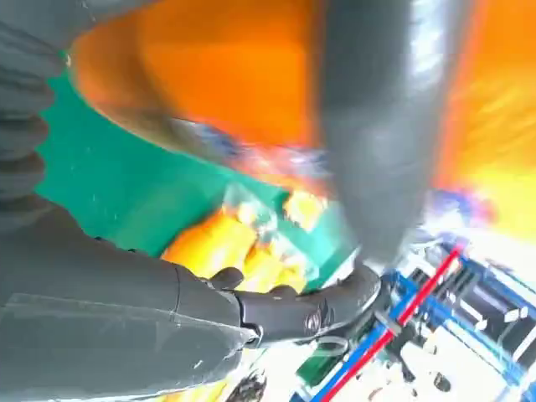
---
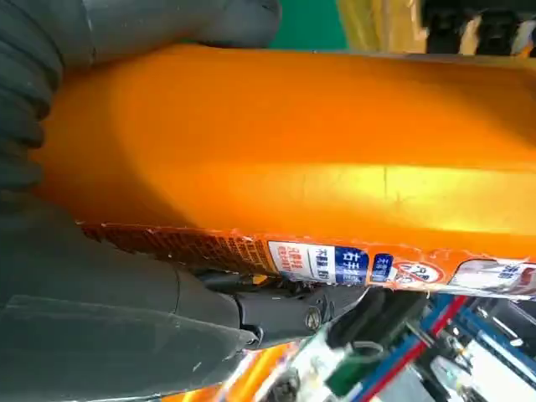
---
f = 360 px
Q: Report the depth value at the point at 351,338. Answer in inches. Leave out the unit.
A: 35.1
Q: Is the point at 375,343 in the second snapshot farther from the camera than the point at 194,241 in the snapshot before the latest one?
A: Yep
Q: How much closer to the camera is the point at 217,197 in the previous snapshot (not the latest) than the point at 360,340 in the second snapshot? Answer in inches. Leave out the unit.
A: 20.2
